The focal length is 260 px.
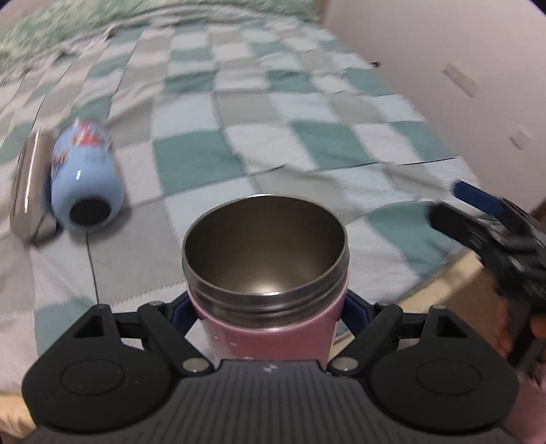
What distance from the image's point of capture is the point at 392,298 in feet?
0.75

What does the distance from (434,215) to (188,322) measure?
15.7 cm

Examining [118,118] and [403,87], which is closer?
[118,118]

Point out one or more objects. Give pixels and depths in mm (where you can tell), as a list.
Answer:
- pink cup (270,328): 95 mm
- steel cylinder (29,191)
- blue bottle (85,181): 179 mm
- bed (307,137): 352 mm

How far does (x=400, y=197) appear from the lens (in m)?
0.31

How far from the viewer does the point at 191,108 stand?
35.1 centimetres

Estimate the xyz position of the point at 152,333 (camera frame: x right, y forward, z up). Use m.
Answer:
(-0.040, 0.073, -0.035)

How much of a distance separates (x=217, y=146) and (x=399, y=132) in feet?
1.04

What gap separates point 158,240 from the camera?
0.771ft

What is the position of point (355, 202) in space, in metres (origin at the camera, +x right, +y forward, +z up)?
(0.099, 0.295, 0.030)

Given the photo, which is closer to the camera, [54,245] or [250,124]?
[54,245]

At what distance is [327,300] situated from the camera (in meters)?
0.10

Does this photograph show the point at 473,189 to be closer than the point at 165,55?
Yes

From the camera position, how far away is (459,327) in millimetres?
68

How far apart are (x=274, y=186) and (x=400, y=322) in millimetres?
230

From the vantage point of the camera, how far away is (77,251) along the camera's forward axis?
0.21 meters

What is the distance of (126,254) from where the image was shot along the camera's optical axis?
0.22 meters
